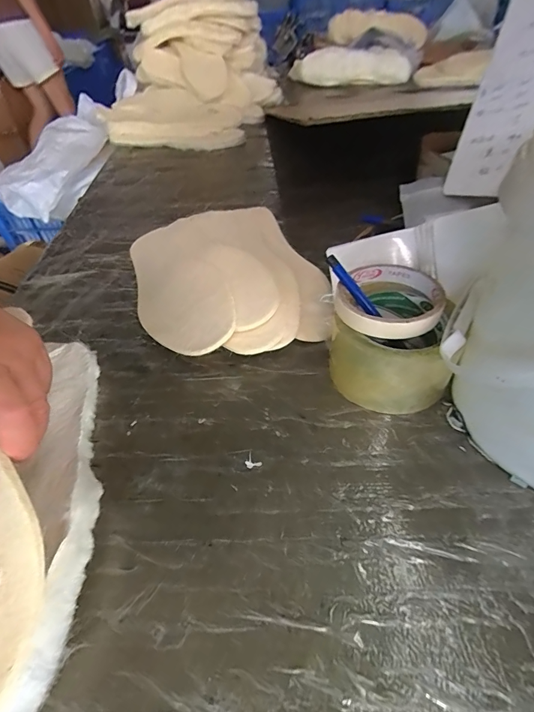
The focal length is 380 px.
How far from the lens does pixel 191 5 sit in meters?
0.93

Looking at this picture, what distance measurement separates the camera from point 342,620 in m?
0.21

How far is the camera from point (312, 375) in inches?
14.05

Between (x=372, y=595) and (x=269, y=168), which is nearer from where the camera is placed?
(x=372, y=595)

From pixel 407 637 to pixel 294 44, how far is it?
1.45 metres

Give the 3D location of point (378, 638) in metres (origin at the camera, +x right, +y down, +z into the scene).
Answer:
(0.065, 0.164, 0.203)

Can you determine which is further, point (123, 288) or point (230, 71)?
point (230, 71)

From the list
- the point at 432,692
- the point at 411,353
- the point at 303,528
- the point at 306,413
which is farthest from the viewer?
the point at 306,413

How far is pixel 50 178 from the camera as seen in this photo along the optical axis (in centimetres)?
107.5

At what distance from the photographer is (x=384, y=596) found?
219 millimetres

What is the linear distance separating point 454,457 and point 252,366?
0.629ft

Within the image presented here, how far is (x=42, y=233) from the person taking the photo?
4.052 feet

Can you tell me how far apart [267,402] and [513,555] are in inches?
8.18

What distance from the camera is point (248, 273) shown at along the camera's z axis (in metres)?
0.40

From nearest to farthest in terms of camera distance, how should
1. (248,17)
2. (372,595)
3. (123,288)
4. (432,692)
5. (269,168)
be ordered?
(432,692) → (372,595) → (123,288) → (269,168) → (248,17)

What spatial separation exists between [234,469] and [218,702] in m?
0.14

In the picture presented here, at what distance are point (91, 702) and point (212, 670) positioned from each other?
66mm

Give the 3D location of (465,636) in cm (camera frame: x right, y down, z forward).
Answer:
(11.3, 16.1, 20.1)

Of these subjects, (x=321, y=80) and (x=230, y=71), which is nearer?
(x=230, y=71)

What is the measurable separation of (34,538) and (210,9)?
1.17 meters

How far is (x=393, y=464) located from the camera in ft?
0.93

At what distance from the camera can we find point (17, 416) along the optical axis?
205mm

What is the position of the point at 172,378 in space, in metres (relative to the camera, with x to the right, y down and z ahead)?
(-0.090, 0.024, 0.361)
